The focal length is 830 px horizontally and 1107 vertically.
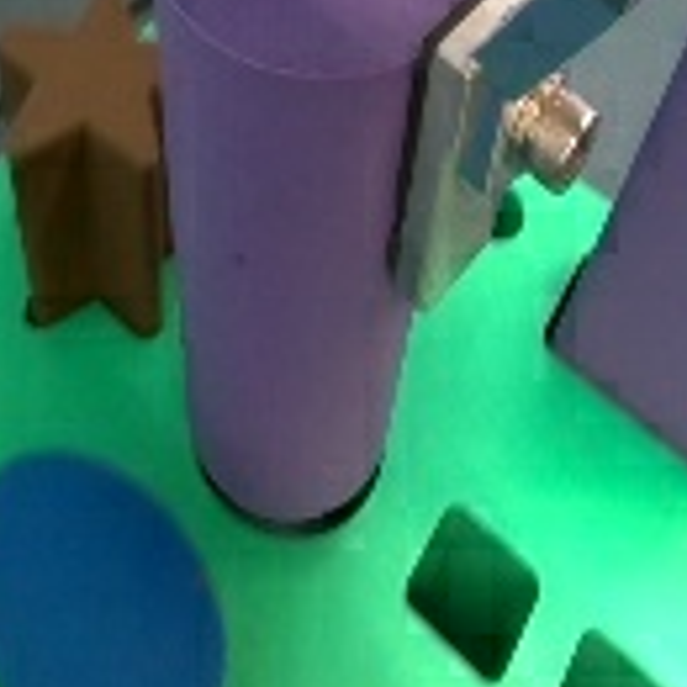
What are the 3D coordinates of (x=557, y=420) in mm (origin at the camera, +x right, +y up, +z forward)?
(59, -16, 237)

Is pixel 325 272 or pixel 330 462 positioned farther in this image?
pixel 330 462

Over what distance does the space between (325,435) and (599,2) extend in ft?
0.32

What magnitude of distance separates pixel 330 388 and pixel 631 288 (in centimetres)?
9.3

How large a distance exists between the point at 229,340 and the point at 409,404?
0.262ft

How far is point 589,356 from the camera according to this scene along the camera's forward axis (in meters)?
0.24

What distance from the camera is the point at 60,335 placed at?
8.76 inches

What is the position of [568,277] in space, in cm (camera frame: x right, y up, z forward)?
(6.9, 1.5, 26.2)

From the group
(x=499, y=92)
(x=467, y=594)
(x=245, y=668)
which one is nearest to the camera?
(x=499, y=92)

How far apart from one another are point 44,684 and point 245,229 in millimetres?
66

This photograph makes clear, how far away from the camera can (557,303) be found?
256mm

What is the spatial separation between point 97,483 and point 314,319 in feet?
0.15

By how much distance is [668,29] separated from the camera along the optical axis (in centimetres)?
41.6

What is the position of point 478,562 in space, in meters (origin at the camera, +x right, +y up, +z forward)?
(0.035, -0.044, 0.227)

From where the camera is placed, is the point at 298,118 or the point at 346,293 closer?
the point at 298,118

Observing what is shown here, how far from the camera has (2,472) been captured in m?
0.15

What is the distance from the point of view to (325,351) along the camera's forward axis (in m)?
0.16

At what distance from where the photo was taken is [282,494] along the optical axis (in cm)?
20.0

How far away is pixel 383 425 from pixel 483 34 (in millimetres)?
98

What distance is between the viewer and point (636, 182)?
20.6cm

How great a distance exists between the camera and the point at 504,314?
25.1 cm

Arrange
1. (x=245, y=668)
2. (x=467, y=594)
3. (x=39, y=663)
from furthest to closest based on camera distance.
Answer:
(x=467, y=594)
(x=245, y=668)
(x=39, y=663)
